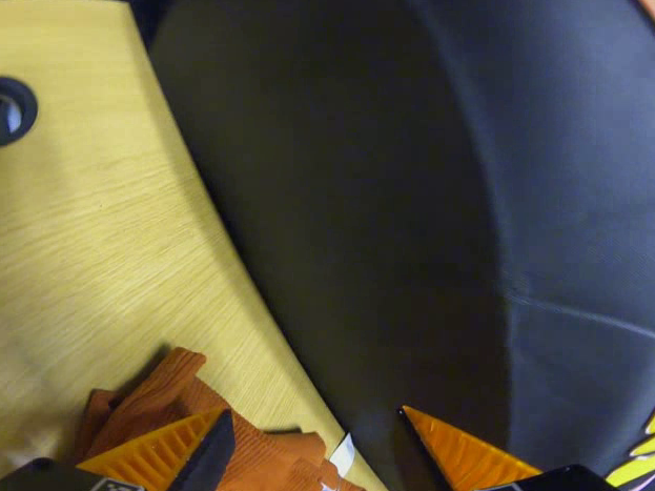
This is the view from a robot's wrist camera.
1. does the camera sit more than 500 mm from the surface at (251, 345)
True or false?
False.
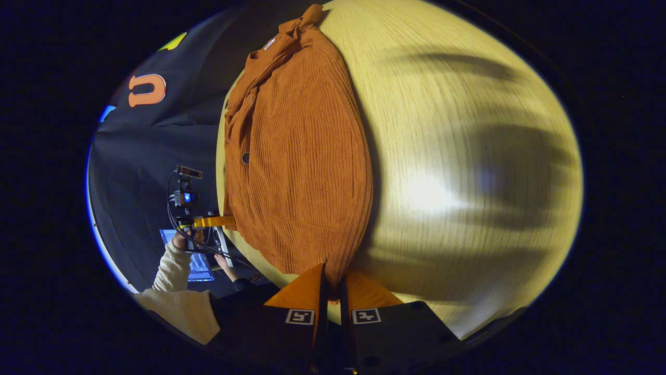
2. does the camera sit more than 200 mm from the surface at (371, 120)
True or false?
False.
